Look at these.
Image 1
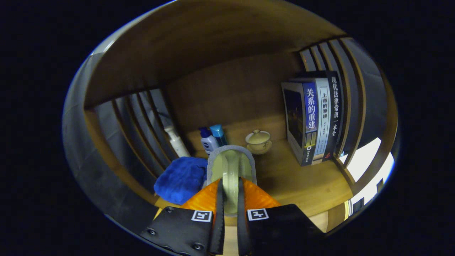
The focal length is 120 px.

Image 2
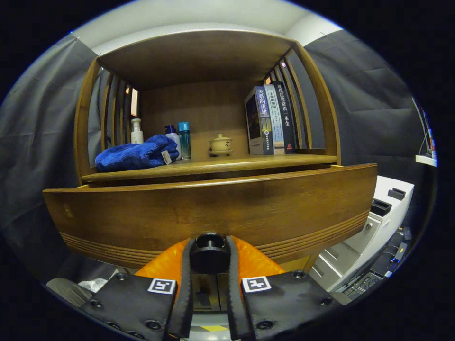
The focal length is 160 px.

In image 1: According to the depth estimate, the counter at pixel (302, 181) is 234mm from the camera.
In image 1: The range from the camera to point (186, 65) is 276mm.
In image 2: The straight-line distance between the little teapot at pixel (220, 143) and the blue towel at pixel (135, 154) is 309mm.
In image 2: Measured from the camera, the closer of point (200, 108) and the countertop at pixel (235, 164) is the countertop at pixel (235, 164).
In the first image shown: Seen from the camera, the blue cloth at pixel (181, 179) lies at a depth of 281mm.
